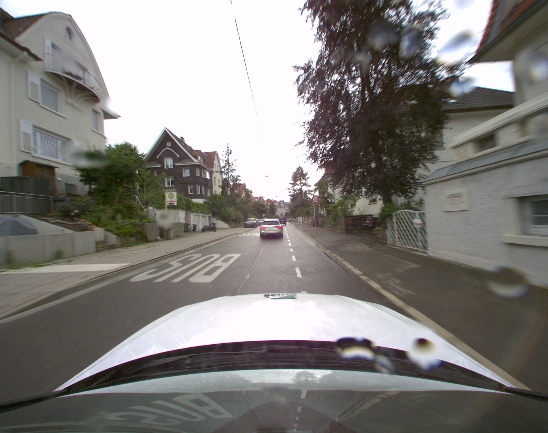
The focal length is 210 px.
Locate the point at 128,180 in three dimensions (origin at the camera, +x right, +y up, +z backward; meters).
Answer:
(-9.93, 2.26, -13.64)

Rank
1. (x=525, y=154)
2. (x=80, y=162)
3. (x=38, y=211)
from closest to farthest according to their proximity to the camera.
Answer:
(x=525, y=154), (x=38, y=211), (x=80, y=162)

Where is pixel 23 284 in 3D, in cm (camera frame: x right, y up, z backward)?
(-563, -151, -453)

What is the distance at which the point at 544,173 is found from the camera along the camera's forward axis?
3.27 meters

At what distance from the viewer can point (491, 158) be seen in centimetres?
407

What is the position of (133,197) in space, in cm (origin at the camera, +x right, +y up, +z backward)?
(-1143, 140, -1623)

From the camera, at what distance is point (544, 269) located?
11.0ft

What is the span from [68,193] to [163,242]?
20.3 ft

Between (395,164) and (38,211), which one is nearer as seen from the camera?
(395,164)

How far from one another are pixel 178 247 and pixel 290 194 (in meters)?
53.8

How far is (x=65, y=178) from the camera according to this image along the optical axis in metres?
13.2

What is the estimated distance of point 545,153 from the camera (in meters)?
3.22

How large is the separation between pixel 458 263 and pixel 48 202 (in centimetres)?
1718

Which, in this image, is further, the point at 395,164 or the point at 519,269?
the point at 395,164

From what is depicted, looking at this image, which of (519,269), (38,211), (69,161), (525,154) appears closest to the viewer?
(525,154)

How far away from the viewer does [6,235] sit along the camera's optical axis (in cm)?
719

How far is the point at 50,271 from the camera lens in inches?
215

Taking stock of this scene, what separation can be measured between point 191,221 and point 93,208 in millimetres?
14360

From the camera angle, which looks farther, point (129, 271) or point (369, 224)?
point (369, 224)

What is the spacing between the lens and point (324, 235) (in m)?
14.1

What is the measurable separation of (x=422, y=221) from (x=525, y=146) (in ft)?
10.2

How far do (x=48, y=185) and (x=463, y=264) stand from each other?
17.5 meters

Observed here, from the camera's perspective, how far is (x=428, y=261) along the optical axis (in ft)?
17.5
